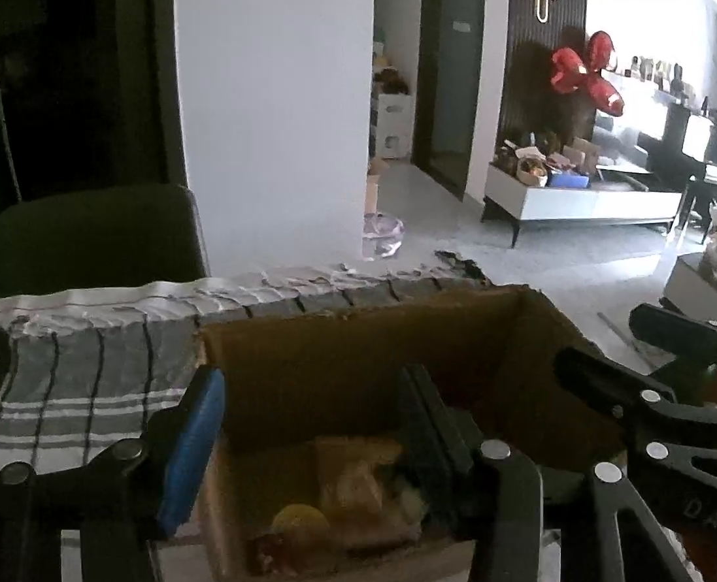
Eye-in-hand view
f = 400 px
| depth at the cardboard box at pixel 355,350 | 259 millimetres. |
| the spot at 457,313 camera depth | 268 millimetres. |
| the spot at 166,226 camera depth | 531 millimetres. |
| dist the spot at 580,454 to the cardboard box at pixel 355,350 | 178 millimetres. |
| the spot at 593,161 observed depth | 2193 millimetres. |
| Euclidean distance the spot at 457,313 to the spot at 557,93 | 2604 millimetres. |
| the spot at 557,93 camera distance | 2163 millimetres. |
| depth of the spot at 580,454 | 233 millimetres. |
